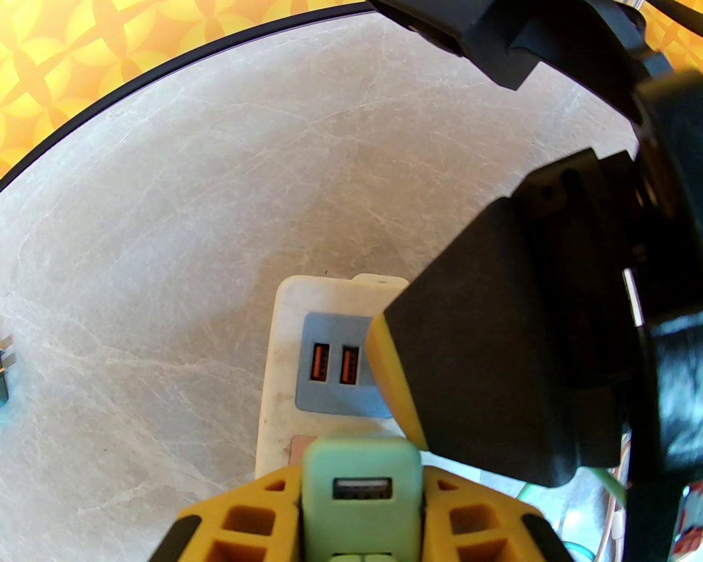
Question: More than 4 cm between the camera and the pale green block-shaped plastic plug at pixel (359, 467)?
Answer: Yes.

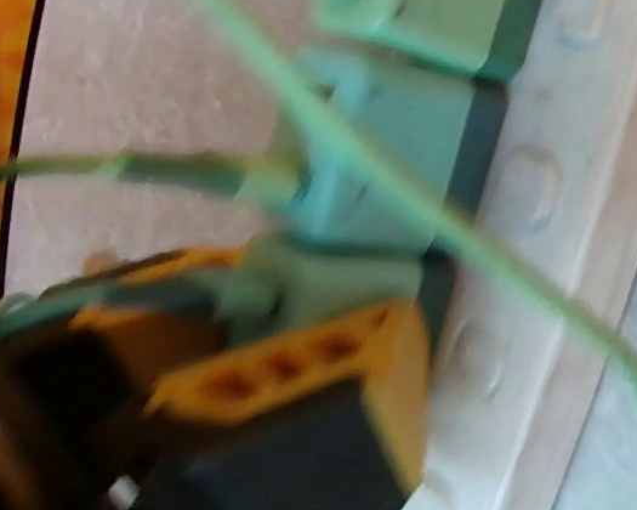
Question: More than 10 cm between the camera and the plug at pixel (342, 279)?
Answer: Yes.

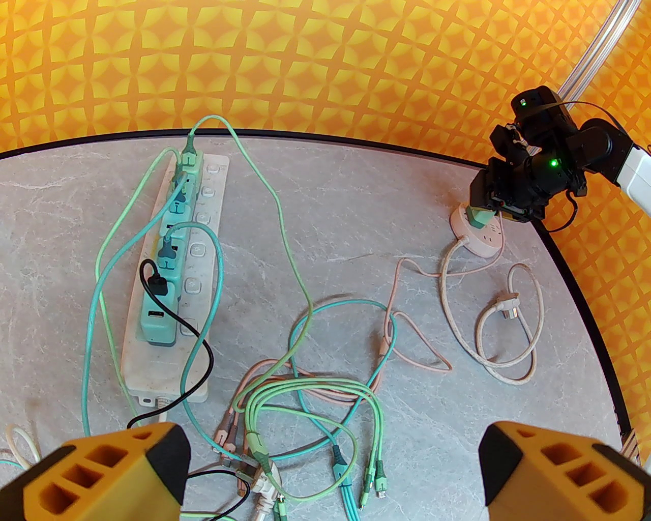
Question: More than 60 cm between the camera and the long white power strip at pixel (193, 302)?
Answer: No.

